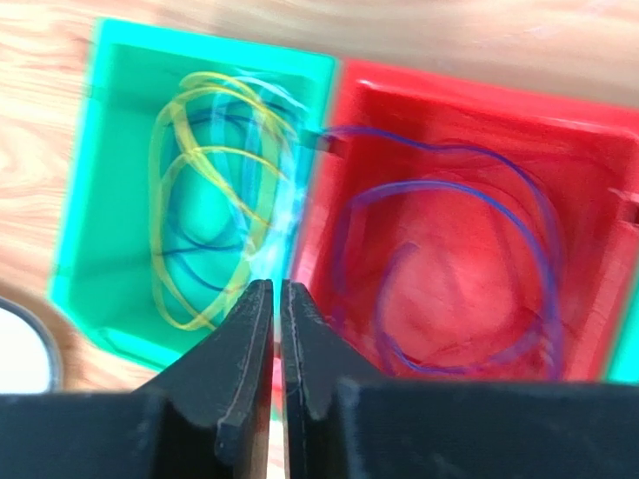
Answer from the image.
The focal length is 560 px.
(1) Range to the spot at <242, 346>?
[1] 237 mm
[2] 151 mm
[3] 96 mm
Solution: 3
(2) The spot at <107, 296> is how far from the camera?
[1] 807 mm
[2] 1319 mm
[3] 302 mm
[4] 494 mm
Solution: 3
(3) Verify: the spot at <48, 89> has smaller depth from the camera than the spot at <605, 66>.
[1] Yes
[2] No
Solution: 2
(4) How far does the camera sit from the spot at <482, 154>?
[1] 142 mm
[2] 284 mm
Solution: 2
(5) Distance of the spot at <500, 302> from the lens?
[1] 287 mm
[2] 193 mm
Solution: 1
(6) The spot at <558, 73> — depth?
[1] 275 mm
[2] 500 mm
Solution: 1
